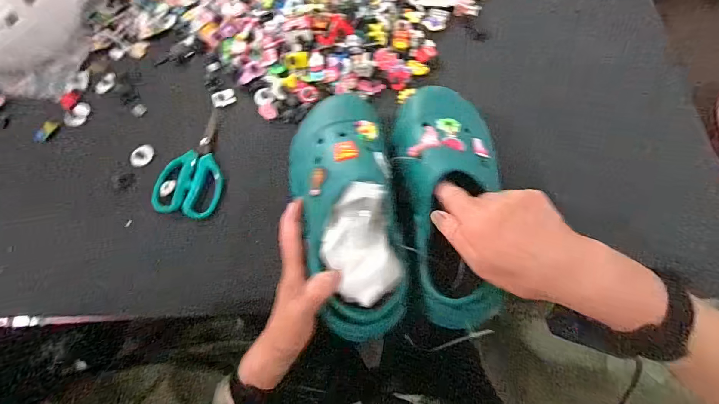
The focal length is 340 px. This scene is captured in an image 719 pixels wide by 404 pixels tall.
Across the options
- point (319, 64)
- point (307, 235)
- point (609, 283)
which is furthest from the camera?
point (319, 64)

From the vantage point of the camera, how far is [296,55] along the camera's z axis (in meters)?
0.472

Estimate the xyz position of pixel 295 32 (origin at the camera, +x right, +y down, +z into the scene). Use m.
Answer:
(-0.090, -0.239, 0.477)

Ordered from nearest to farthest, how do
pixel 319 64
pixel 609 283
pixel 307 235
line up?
pixel 609 283 → pixel 307 235 → pixel 319 64

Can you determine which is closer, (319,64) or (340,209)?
(340,209)

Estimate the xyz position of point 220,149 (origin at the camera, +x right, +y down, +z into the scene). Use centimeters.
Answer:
(-19.3, -7.3, 47.1)

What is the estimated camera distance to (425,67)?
0.482m

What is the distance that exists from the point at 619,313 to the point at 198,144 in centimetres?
47.9

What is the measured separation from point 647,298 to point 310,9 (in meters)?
0.503

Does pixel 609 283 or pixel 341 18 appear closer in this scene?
pixel 609 283

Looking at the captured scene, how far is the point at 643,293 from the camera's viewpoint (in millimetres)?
239

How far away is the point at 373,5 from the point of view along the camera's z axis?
509 millimetres

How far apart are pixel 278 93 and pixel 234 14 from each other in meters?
0.150

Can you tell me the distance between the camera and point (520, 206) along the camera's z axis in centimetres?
26.7

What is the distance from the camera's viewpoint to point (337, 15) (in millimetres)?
477

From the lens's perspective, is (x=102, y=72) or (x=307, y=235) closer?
(x=307, y=235)

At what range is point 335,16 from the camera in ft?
1.568

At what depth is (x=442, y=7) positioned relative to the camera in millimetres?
516

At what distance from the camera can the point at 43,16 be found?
45.8 cm

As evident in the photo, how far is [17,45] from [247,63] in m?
0.293

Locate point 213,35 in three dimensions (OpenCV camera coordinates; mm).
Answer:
(-214, -245, 497)

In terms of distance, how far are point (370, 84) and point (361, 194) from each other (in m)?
0.244

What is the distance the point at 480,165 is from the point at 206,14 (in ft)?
1.508
